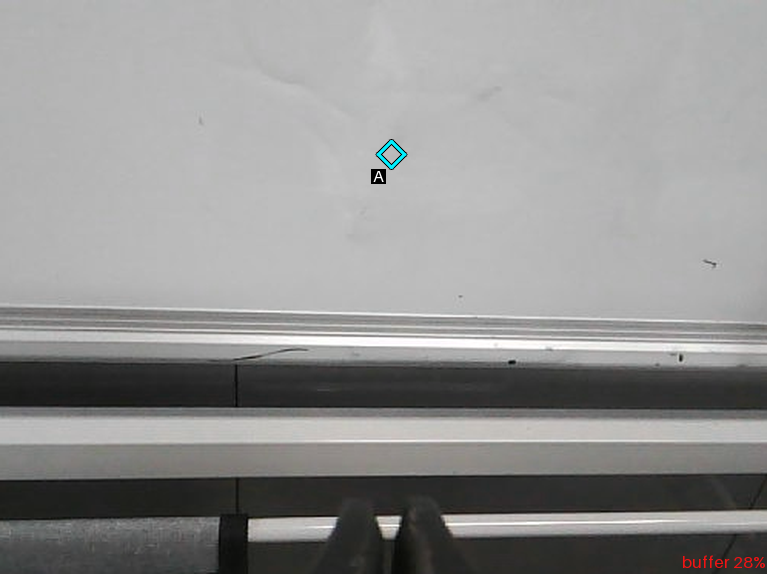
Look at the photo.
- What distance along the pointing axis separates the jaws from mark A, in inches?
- 5.3 in.
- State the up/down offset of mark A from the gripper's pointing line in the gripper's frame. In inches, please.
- 1.7 in up.
